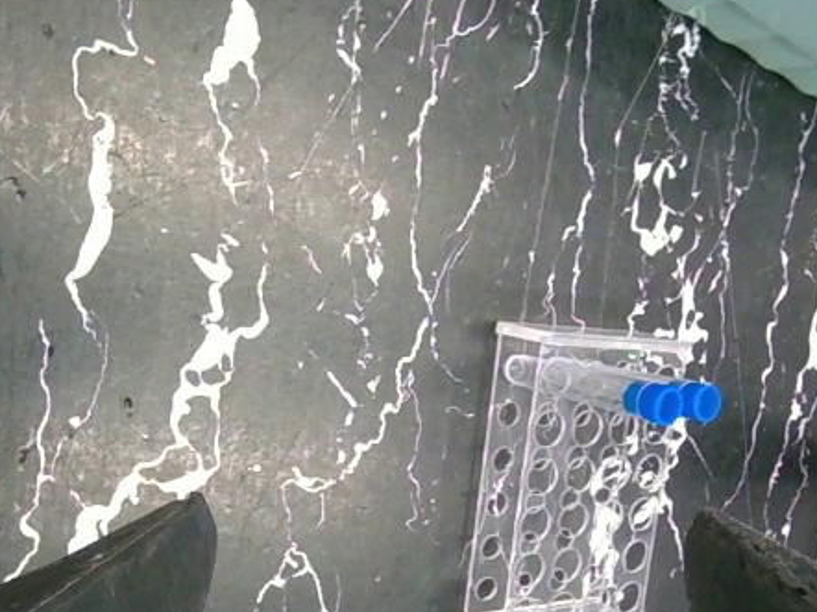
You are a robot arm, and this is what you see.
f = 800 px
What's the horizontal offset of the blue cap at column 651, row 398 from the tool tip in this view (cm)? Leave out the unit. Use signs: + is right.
6.5
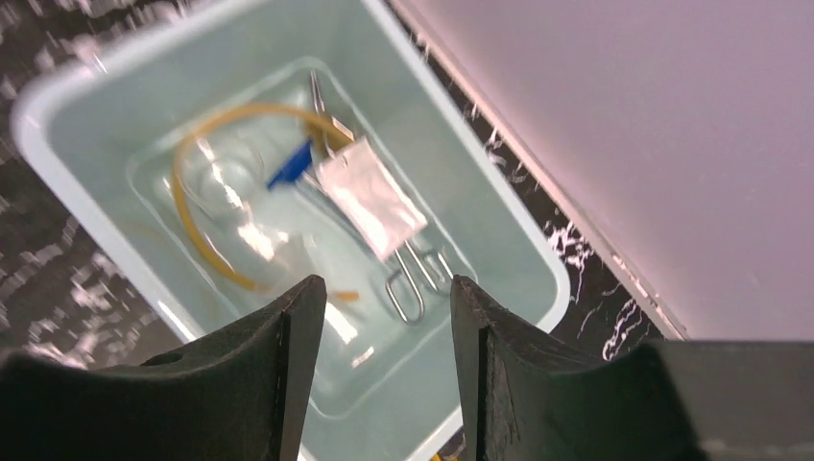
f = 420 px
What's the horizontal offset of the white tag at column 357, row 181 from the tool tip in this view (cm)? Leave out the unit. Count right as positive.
-3.4
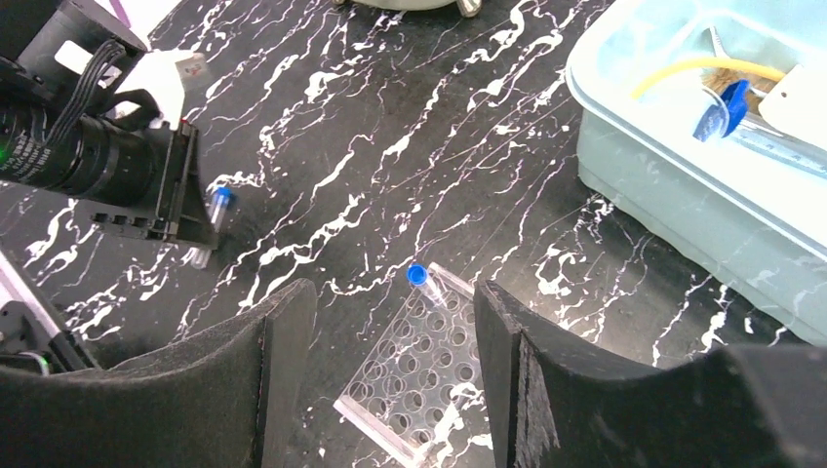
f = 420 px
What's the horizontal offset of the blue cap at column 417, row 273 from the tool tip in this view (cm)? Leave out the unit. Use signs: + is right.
1.1
